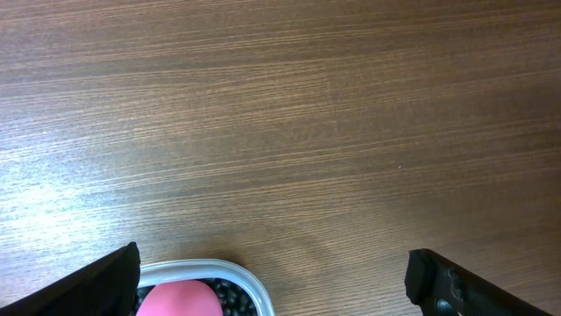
Before approaching the scoop, the arm must first move 7.0 cm to the left and 10.5 cm down.
Ignoring sideways offset, the scoop is ahead of the fingertips along the approach axis by 6.7 cm.
